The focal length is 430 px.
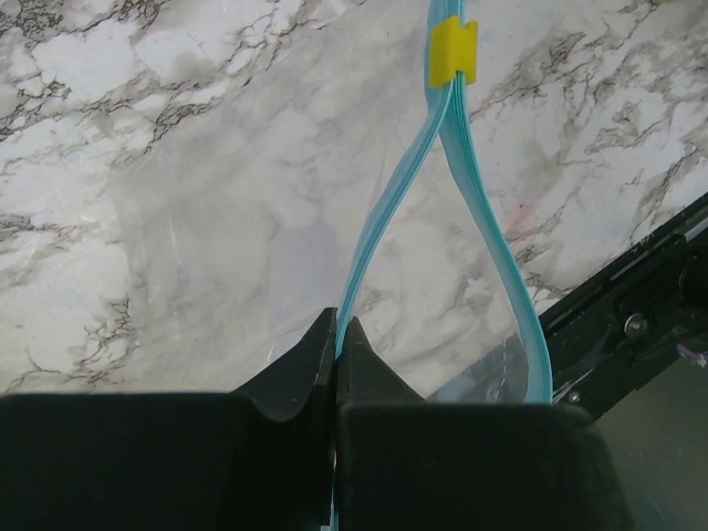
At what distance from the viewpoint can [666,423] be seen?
1.637 feet

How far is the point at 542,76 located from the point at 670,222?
0.709 feet

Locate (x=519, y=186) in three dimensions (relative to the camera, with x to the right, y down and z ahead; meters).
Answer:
(0.144, -0.075, 0.383)

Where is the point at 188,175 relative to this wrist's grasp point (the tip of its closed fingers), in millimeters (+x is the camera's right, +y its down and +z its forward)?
(-112, -86, 155)

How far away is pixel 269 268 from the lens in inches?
13.15

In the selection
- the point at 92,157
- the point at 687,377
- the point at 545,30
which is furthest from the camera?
the point at 687,377

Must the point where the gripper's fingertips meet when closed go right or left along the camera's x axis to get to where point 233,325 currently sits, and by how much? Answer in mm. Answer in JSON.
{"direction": "left", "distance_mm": 89}

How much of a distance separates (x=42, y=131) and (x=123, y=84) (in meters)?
0.059

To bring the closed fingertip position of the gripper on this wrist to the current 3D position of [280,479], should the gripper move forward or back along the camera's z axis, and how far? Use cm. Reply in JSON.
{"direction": "back", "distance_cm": 9.5}

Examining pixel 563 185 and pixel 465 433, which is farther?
pixel 563 185

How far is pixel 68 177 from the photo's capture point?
0.284 meters

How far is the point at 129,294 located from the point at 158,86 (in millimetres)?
145

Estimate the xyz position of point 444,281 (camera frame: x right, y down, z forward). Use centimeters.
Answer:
(7.6, 0.9, 38.0)

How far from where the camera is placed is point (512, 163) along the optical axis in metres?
0.377

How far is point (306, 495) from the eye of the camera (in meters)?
0.064

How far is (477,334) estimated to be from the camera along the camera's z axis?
40.1cm

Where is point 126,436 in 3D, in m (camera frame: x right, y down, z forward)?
(-0.017, 0.012, 0.031)

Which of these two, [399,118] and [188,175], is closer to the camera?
[188,175]

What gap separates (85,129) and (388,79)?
21.6 centimetres

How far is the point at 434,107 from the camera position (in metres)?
0.110

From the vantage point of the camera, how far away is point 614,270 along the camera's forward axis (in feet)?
1.424

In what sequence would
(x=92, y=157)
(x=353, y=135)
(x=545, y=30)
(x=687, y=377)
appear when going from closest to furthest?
(x=92, y=157), (x=353, y=135), (x=545, y=30), (x=687, y=377)

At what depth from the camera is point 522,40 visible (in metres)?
0.357

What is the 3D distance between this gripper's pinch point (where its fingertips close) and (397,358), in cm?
24.4

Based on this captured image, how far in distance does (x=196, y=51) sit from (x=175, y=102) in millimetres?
37

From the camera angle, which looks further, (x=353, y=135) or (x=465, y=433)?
(x=353, y=135)

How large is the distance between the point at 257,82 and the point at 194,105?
47 mm
